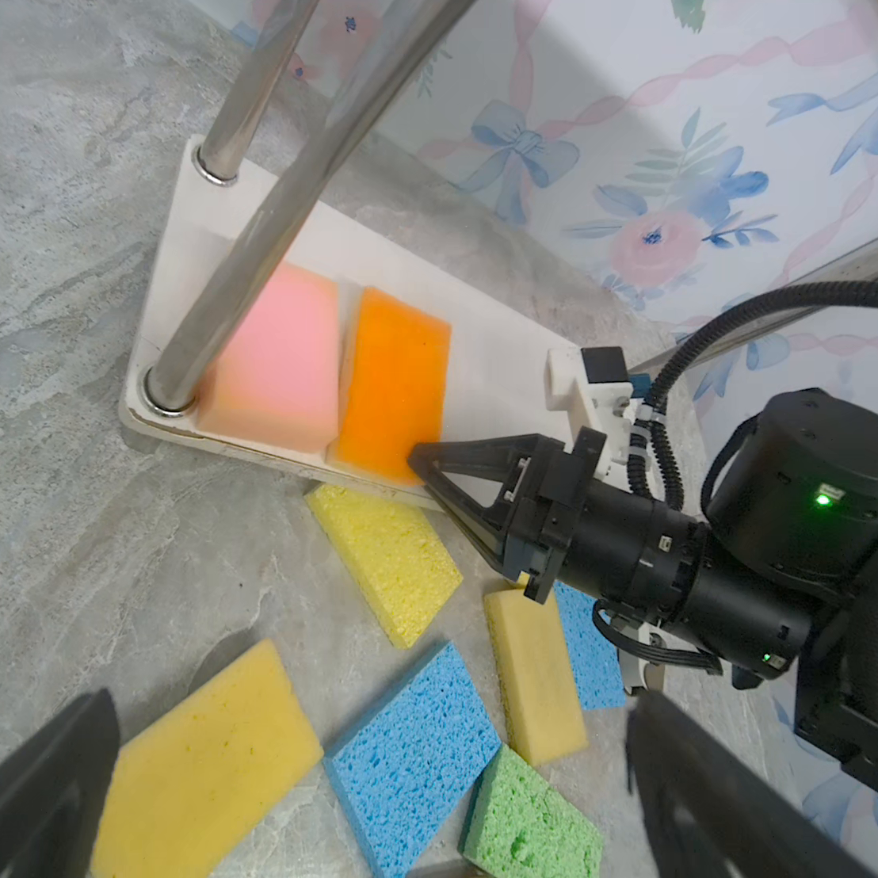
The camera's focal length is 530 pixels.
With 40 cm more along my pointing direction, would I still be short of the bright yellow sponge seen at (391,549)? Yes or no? no
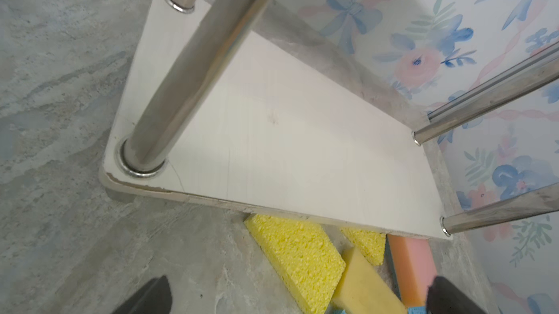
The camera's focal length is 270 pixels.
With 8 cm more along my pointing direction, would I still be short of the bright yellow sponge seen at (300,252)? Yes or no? yes
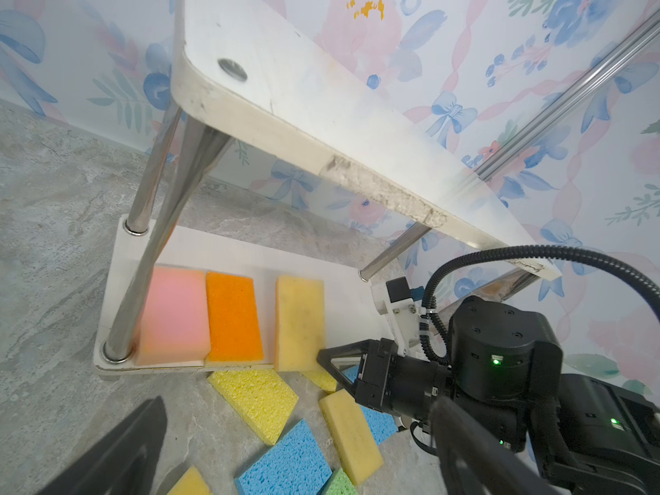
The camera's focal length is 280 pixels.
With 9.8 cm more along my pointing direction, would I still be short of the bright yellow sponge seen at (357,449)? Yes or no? yes
